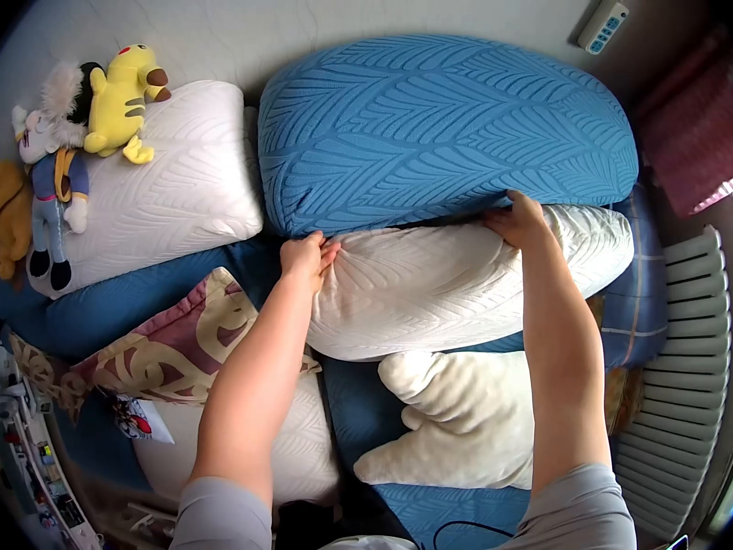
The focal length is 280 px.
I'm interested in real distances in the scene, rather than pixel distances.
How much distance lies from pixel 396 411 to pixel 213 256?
556 millimetres

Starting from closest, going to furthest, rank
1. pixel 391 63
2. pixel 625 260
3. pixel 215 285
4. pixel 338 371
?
pixel 391 63 → pixel 215 285 → pixel 625 260 → pixel 338 371

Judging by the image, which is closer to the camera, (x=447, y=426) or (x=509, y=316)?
(x=509, y=316)

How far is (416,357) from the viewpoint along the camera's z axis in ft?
1.834

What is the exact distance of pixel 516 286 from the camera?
41.8 cm

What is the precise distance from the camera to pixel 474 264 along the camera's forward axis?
401 millimetres

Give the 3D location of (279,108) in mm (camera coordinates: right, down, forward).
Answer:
(-127, -241, 345)

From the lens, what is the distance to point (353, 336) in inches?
17.89

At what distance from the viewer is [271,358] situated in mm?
276

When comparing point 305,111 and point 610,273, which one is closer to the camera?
point 305,111

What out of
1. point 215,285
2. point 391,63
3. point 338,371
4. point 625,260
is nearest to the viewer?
point 391,63

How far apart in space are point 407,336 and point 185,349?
373mm

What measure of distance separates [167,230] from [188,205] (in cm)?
7.3

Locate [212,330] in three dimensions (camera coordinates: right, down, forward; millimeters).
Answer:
(-241, 86, 389)

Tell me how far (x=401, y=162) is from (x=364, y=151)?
54 mm

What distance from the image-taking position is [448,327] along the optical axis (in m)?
0.460

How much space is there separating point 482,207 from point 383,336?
0.279 metres

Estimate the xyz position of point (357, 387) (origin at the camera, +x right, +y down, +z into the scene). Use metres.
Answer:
(-0.024, 0.299, 0.710)

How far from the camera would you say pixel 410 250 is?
0.426 metres

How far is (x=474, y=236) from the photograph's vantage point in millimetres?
434

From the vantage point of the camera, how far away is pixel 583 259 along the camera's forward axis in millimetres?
424

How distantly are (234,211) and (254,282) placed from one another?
0.148m

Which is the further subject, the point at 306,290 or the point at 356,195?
the point at 356,195
